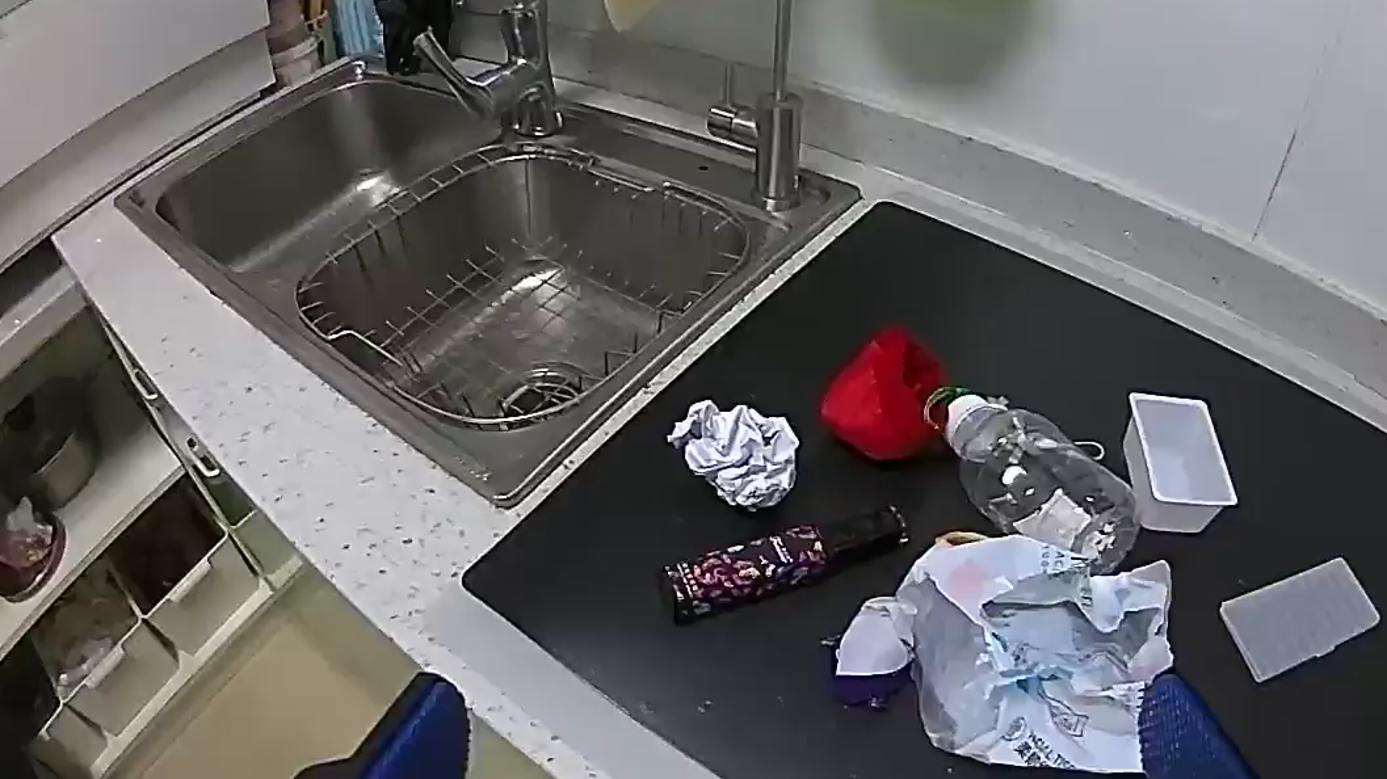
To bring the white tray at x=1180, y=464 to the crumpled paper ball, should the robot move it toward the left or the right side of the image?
Left.
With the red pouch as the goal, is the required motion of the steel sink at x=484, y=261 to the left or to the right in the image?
Right.
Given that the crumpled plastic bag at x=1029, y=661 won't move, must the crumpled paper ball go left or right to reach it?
Right.
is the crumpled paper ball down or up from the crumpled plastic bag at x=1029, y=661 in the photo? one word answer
Up.
